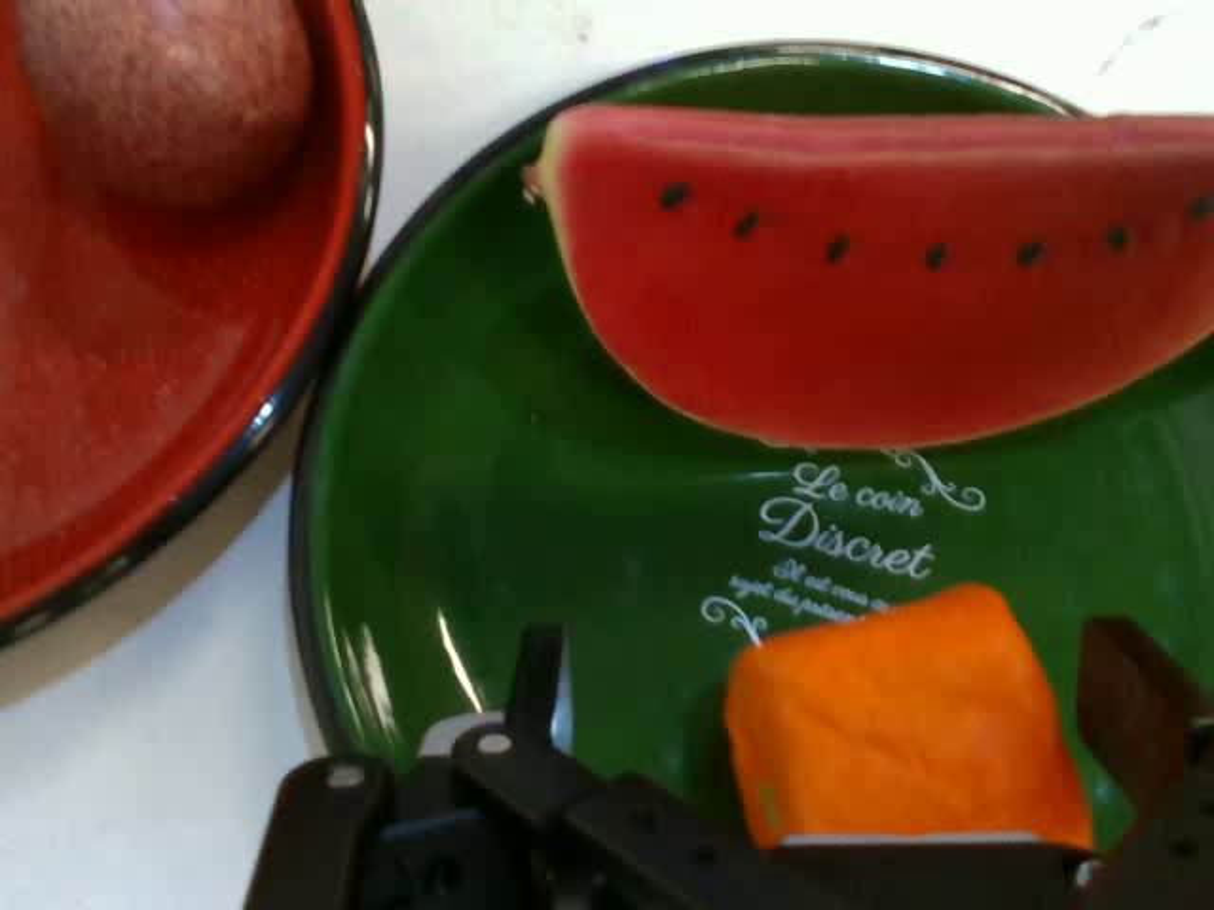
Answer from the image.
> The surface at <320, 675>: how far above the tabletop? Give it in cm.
3.3 cm.
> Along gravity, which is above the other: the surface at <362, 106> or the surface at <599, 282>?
The surface at <599, 282>.
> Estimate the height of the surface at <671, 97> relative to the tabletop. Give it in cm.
2.9 cm.
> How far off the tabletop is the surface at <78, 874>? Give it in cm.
0.0 cm.
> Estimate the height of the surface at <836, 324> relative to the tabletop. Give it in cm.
5.0 cm.
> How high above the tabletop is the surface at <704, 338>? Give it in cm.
4.9 cm.
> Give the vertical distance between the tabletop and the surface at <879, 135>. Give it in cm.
7.9 cm.
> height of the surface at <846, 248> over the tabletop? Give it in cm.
6.4 cm.
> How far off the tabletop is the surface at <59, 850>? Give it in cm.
0.0 cm.
